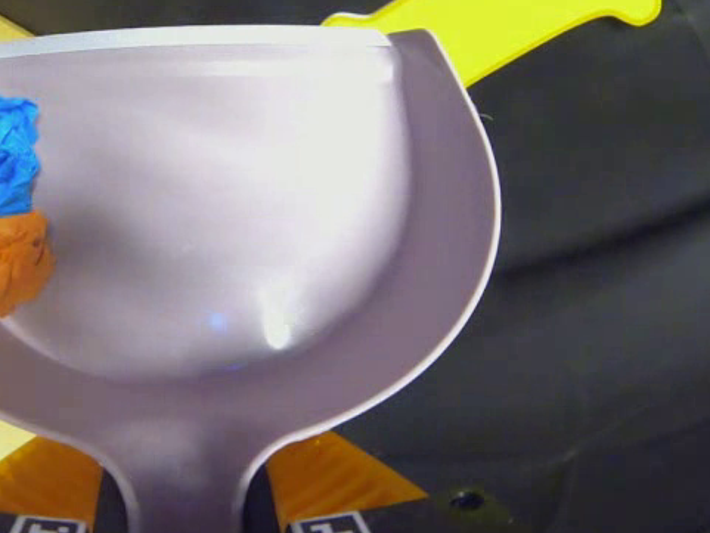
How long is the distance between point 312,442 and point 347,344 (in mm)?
39

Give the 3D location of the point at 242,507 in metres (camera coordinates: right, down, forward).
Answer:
(-0.020, 0.066, 0.098)

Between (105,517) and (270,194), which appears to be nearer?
(105,517)

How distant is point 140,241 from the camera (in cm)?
13.9

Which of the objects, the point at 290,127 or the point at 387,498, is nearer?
the point at 387,498

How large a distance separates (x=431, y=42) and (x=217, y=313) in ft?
0.437

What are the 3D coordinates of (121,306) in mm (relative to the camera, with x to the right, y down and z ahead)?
(-72, 16, 135)

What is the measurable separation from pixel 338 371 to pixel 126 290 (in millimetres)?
72

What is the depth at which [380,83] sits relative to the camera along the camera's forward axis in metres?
0.166

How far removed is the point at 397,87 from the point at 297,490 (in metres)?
0.153

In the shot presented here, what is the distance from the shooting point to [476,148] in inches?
5.91

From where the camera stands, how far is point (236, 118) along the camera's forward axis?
0.490 feet

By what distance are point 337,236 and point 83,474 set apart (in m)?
0.113

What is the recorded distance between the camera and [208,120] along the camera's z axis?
0.146m

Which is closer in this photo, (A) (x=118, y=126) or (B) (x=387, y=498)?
(B) (x=387, y=498)

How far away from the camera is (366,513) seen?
0.271 feet

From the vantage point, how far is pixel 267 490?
96 mm

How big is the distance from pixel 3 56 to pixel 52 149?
4.8cm

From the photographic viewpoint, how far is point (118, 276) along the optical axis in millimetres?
136

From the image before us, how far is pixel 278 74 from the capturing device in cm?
15.2

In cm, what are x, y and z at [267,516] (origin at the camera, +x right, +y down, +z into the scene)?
(-1.2, 6.0, 8.7)
